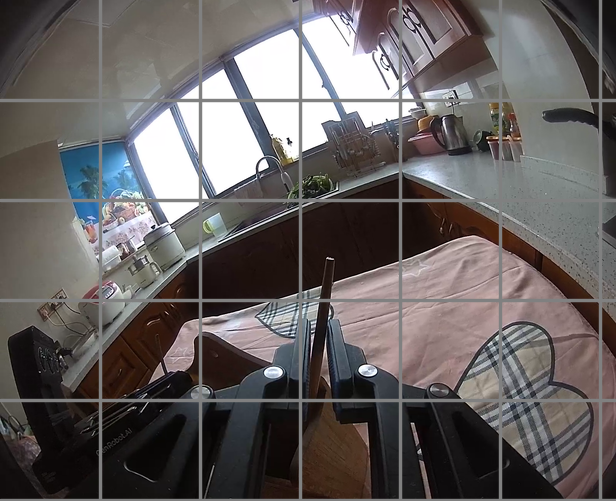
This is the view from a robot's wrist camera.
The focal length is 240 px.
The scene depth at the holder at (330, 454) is 0.11 m.
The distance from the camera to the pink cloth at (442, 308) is 0.31 m.
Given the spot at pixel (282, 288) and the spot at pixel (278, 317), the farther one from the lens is the spot at pixel (282, 288).
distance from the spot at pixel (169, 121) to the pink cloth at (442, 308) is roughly 2.55 m
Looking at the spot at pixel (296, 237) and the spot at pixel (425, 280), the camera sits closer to the spot at pixel (425, 280).
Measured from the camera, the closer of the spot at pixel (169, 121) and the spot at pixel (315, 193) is the spot at pixel (315, 193).
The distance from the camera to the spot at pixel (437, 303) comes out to 0.32 m.
